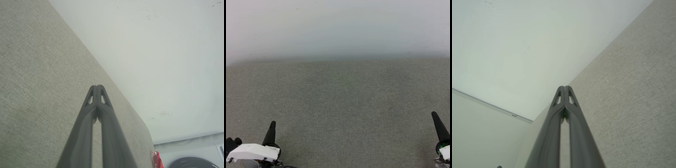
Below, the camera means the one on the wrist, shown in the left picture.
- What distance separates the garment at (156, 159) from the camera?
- 21.1 in
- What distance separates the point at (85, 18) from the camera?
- 20.2 in
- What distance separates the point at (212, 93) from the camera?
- 31.9 in
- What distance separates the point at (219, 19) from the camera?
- 20.5 in
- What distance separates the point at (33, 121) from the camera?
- 6.0 in
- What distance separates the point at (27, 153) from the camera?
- 5.3 in
